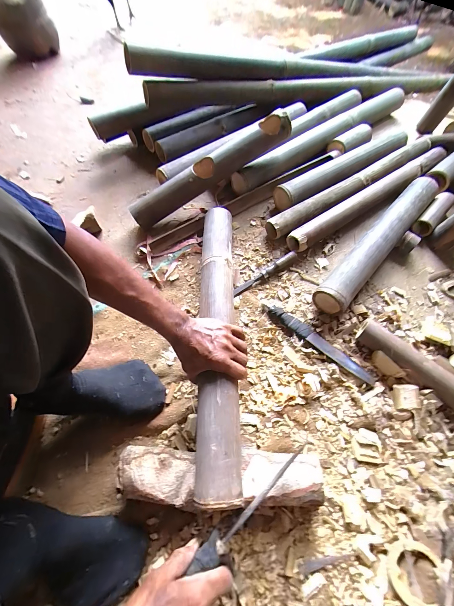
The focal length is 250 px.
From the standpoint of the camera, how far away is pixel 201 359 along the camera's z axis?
0.42m

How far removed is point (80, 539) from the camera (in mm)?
376

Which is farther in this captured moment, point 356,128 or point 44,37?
point 44,37

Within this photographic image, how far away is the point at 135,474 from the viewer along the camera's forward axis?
402 millimetres

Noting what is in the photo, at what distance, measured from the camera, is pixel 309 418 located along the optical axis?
49.3 centimetres

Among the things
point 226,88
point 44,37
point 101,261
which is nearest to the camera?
point 101,261

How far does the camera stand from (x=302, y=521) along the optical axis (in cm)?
41.7

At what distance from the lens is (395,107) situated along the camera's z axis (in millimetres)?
974

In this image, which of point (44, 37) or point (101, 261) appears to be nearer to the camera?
point (101, 261)

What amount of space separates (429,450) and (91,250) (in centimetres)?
66.7

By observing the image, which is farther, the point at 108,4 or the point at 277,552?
the point at 108,4

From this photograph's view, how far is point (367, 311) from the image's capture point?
590 mm

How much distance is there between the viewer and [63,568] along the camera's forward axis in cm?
36.1

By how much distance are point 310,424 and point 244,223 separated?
0.54 metres

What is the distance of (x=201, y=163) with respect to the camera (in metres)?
0.68

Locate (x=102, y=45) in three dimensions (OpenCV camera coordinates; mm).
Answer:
(-561, -1157, 1135)

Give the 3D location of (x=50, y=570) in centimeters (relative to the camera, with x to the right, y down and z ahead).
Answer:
(-24.9, 37.6, 35.5)

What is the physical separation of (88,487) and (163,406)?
17.7cm

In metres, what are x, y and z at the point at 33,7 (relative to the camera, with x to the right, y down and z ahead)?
(-0.788, -1.203, 1.026)

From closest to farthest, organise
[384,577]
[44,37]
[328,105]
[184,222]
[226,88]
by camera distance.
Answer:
[384,577]
[184,222]
[226,88]
[328,105]
[44,37]

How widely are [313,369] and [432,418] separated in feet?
0.77

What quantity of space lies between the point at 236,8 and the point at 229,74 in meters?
1.54

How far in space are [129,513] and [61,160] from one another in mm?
1010
